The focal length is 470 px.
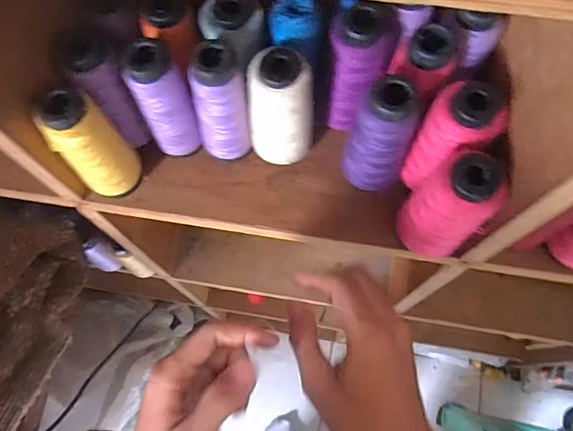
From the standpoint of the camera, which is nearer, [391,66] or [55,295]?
[391,66]

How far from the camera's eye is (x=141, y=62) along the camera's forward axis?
316 mm

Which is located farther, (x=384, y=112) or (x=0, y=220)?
(x=0, y=220)

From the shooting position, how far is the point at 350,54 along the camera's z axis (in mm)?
337

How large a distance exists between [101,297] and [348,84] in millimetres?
882

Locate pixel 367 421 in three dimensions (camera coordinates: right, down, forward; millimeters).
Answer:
(48, 123, 284)

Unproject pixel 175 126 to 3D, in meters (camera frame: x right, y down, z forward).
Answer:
(-0.089, -0.071, 0.372)

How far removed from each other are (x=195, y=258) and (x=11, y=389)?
0.987 ft

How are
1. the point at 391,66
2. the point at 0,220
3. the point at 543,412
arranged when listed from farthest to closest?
the point at 543,412
the point at 0,220
the point at 391,66

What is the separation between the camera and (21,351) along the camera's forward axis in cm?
47.2

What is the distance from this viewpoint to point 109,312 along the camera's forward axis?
41.89 inches

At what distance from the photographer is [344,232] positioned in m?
0.40

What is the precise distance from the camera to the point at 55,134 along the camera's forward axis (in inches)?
12.14

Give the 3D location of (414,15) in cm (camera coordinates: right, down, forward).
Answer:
(9.1, -14.3, 33.8)

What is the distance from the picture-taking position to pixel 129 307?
1095 mm

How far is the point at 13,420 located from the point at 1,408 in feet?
0.08

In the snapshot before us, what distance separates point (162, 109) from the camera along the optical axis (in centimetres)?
34.8

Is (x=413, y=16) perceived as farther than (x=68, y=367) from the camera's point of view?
No

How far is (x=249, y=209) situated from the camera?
0.40 metres

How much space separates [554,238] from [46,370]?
0.51m

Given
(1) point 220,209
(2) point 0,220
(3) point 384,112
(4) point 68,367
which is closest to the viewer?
(3) point 384,112

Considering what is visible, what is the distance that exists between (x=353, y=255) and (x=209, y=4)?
1.426 feet

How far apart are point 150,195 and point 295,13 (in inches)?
7.48
